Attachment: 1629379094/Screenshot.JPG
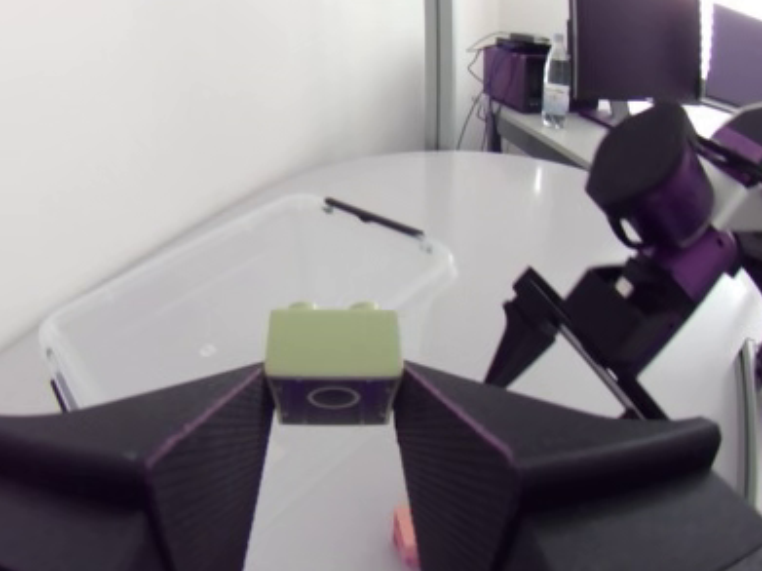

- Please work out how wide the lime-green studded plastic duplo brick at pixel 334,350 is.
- 2.9 centimeters
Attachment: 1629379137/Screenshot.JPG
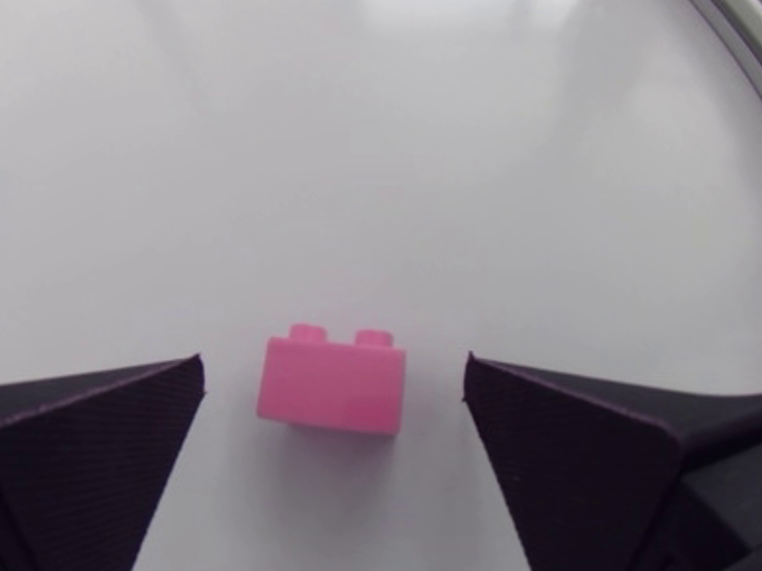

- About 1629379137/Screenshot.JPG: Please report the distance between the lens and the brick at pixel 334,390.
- 9.3 centimeters
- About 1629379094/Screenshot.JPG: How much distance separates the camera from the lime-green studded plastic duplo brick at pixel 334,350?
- 9.3 centimeters
